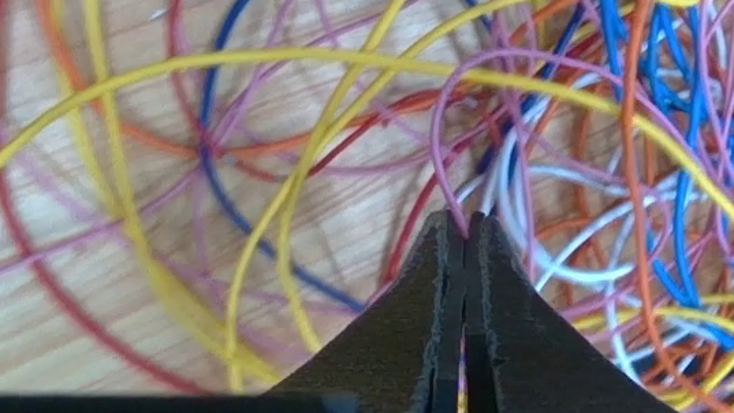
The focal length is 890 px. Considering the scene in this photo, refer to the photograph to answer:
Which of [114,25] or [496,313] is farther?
[114,25]

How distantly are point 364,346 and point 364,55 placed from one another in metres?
0.099

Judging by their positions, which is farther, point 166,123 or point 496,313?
point 166,123

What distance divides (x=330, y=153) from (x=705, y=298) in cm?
9.9

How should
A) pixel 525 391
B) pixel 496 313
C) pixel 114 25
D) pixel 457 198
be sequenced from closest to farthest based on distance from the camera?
1. pixel 525 391
2. pixel 496 313
3. pixel 114 25
4. pixel 457 198

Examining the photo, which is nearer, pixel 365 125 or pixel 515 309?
pixel 515 309

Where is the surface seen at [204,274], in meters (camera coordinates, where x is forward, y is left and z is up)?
(0.191, 0.033, -0.014)

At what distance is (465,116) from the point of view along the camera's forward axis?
197 mm

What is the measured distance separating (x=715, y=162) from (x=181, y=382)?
13.1 cm

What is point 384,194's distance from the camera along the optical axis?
198 mm

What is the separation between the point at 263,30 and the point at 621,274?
97 mm

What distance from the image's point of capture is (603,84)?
0.657 ft

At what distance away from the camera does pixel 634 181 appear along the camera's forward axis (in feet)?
0.584

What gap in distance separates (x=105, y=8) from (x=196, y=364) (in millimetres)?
75

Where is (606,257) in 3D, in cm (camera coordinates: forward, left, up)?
(21.1, -5.8, -1.2)

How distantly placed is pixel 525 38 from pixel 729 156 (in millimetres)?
57

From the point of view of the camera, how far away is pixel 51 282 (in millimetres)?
183

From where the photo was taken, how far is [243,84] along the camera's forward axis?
0.608 ft

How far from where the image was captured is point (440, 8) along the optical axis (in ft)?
0.631

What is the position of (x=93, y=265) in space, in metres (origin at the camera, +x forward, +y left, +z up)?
(0.185, 0.054, -0.011)

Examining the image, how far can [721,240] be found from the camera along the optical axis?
0.695ft

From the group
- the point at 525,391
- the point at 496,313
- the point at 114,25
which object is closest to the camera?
the point at 525,391

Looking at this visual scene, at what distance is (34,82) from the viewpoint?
0.575 feet
